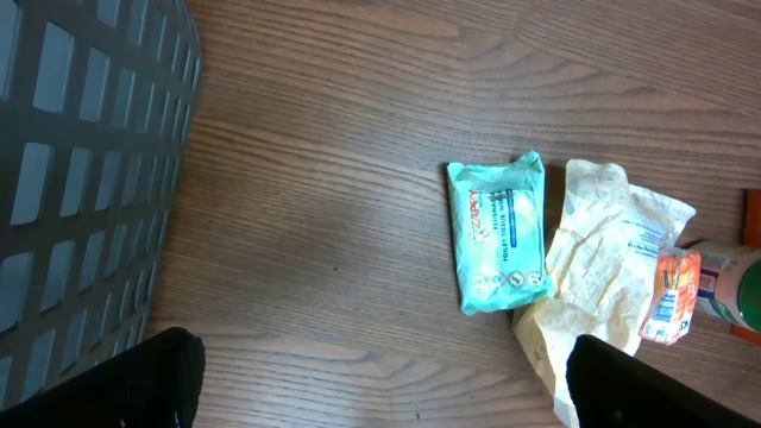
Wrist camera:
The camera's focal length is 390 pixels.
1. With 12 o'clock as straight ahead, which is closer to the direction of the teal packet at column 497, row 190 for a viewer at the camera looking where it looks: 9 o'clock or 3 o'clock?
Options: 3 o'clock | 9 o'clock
3 o'clock
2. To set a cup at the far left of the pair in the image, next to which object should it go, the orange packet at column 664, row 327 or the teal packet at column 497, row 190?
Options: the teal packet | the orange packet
the teal packet
